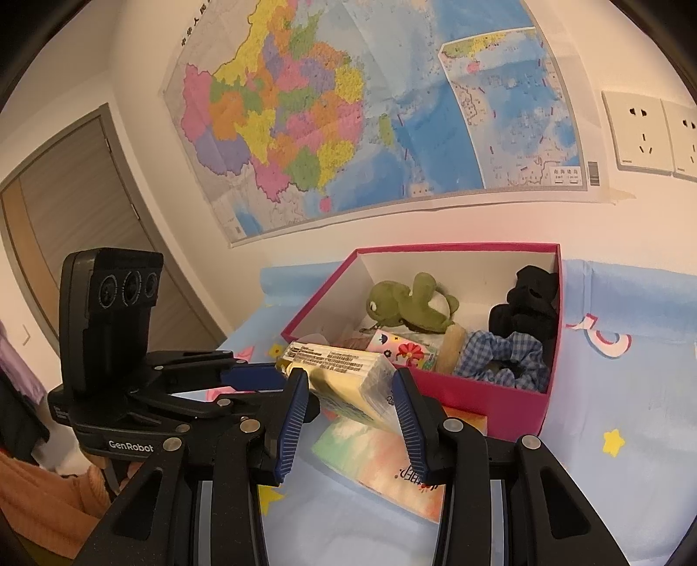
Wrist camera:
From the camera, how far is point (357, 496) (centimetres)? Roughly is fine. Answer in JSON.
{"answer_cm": 21}
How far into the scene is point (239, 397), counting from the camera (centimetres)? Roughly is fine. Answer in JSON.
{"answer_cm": 12}
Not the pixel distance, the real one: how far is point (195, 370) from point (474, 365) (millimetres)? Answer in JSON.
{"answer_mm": 210}
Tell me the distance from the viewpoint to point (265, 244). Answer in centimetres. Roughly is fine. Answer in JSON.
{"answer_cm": 67}
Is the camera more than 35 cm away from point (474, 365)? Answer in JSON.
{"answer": false}
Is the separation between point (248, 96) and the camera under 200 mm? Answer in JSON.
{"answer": false}
